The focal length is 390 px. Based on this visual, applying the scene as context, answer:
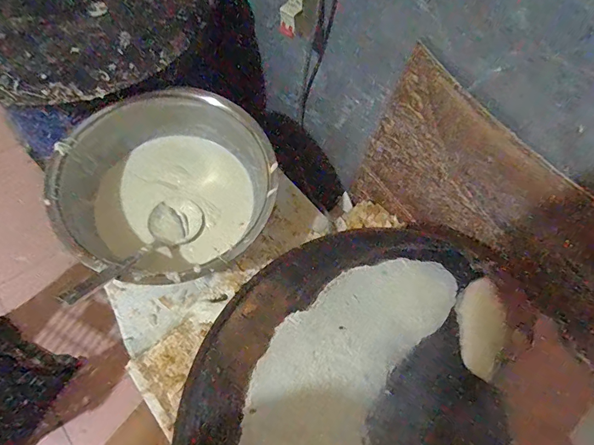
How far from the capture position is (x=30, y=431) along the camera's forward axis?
111.1cm

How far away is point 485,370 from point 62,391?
4.034ft

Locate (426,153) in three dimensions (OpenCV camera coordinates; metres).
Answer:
(0.232, -0.125, 0.696)

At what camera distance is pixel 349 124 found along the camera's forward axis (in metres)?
0.886

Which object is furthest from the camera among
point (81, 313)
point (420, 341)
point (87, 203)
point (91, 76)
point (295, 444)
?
point (81, 313)

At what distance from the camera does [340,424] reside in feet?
1.510

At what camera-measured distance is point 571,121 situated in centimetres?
47.2

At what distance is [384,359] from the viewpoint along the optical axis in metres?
0.491

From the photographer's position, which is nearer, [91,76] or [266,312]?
[266,312]

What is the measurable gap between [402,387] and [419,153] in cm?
41.4

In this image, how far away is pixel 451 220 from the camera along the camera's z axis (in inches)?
28.87

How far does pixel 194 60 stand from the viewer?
2.719ft

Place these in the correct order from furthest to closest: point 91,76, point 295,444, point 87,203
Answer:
point 87,203 → point 91,76 → point 295,444

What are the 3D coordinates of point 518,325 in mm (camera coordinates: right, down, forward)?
(294, 137, 513)

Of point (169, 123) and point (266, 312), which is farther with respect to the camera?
point (169, 123)

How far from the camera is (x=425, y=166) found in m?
0.725

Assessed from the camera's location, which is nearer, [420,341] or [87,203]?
[420,341]

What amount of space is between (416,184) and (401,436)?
481 mm

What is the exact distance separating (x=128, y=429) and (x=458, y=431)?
43.54 inches

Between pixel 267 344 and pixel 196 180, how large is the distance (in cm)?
49.6

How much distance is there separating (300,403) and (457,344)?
0.219 m

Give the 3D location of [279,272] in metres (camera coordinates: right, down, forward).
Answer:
(-0.024, 0.069, 0.536)

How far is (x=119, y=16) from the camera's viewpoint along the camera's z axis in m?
0.683
